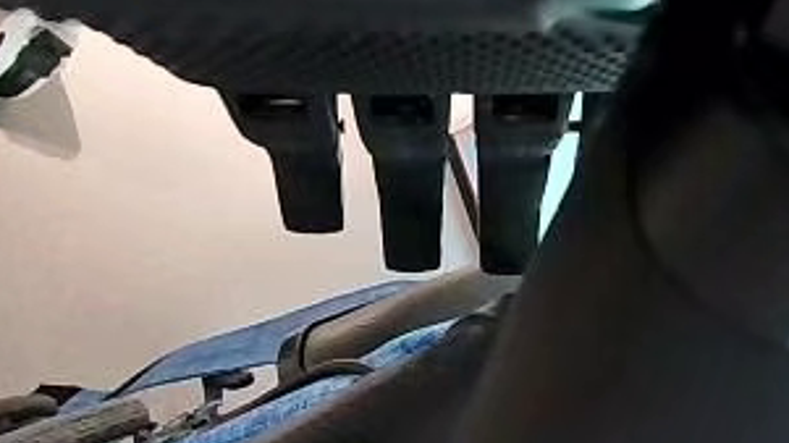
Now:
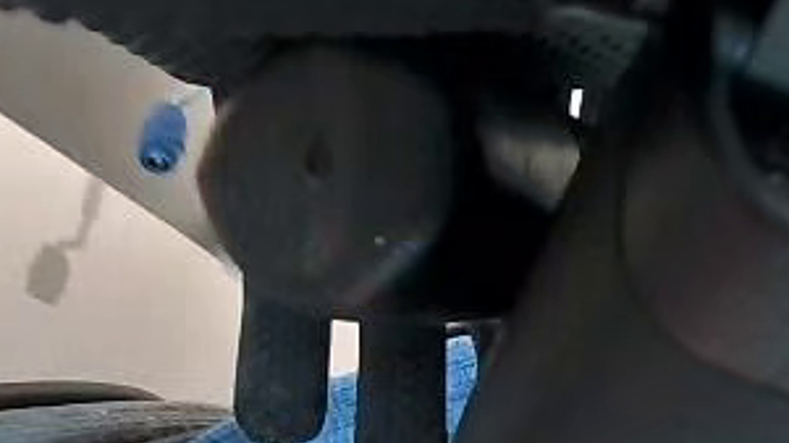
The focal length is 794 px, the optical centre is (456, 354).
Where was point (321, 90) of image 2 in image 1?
moved
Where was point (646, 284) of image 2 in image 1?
on the gripper
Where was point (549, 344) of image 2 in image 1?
on the gripper
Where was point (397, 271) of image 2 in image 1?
moved
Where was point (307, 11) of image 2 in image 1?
on the gripper
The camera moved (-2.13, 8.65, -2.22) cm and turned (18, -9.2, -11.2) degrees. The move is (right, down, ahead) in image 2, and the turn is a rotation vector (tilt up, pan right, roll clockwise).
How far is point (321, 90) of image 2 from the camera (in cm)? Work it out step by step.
Match in image 1: it moved, so can't triangulate
Depth ~ 7.1 cm
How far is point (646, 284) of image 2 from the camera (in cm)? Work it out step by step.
Match in image 1: it moves with the camera, so can't triangulate
Depth ~ 5.3 cm
